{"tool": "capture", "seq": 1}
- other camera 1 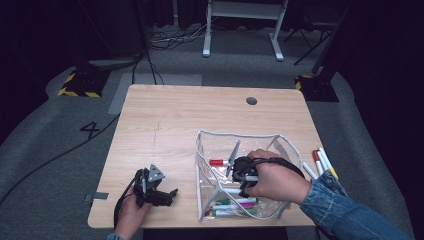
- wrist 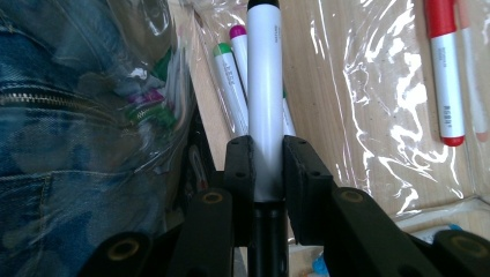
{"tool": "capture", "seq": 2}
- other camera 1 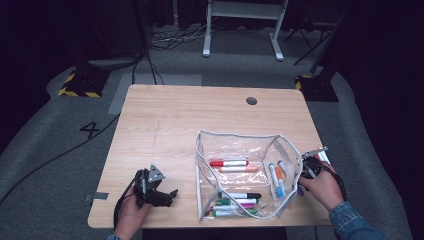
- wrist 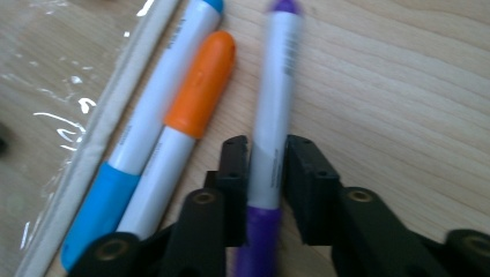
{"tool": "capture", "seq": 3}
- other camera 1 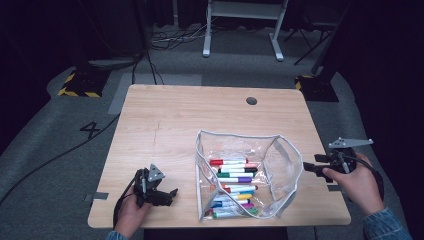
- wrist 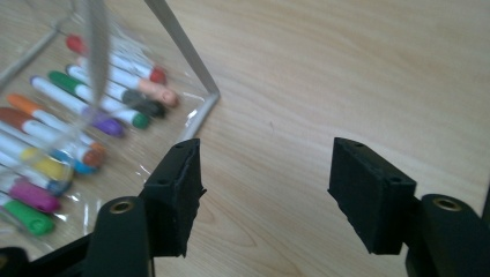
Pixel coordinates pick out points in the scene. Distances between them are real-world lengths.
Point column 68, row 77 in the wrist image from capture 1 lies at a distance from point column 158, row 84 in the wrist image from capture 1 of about 7.2 cm.
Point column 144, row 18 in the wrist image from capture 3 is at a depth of 31.4 cm.
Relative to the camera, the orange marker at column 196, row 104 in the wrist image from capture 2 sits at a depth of 10.4 cm.
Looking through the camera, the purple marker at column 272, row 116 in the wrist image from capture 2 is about 9.8 cm away.
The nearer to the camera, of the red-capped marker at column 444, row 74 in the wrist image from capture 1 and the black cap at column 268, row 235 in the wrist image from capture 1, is the black cap.
